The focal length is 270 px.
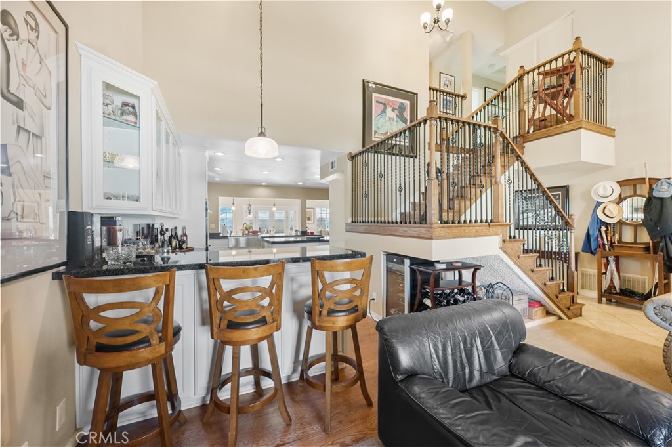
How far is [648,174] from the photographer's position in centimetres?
421

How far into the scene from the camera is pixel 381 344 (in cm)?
155

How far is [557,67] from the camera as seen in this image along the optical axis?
477 centimetres

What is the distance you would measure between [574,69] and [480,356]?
205 inches

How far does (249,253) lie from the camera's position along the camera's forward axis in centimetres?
248

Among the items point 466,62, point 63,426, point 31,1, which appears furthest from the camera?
point 466,62

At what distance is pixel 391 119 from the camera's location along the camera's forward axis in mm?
4281

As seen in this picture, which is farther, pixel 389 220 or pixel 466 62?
pixel 466 62

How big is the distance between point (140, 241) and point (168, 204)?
1.42 ft

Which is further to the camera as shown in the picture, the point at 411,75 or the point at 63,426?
the point at 411,75

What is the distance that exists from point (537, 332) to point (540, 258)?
102 centimetres

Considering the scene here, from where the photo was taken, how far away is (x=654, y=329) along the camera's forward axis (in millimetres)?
3438

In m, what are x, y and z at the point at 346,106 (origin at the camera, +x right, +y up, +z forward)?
(0.15, 1.70, 3.95)

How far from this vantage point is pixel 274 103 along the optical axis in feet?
11.5

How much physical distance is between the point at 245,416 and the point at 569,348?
3374 millimetres

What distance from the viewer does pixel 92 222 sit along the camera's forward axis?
1776 mm

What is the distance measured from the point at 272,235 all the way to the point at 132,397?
21.8 feet

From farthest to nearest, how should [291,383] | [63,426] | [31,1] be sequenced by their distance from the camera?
[291,383] > [63,426] > [31,1]

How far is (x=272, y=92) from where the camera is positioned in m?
3.48

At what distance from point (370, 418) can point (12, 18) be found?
2.75 metres

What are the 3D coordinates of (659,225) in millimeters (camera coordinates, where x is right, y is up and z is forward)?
(4628, -28, 3910)

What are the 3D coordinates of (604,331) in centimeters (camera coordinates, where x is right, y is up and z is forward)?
(337, -136, 342)
